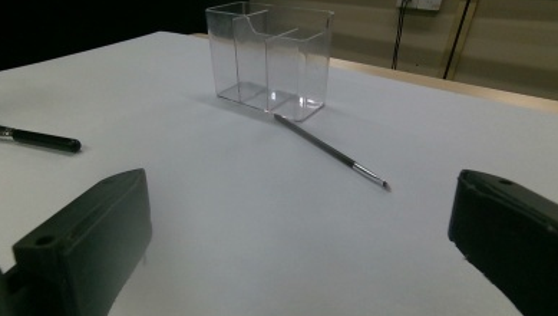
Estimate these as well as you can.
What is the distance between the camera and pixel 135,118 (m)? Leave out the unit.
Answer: 0.341
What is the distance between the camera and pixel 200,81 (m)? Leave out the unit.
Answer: 0.429
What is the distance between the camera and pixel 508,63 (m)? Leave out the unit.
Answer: 1.207
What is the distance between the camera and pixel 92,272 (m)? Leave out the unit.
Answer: 0.063
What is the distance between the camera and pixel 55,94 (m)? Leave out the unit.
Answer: 0.398
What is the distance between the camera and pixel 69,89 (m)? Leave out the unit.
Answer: 0.410
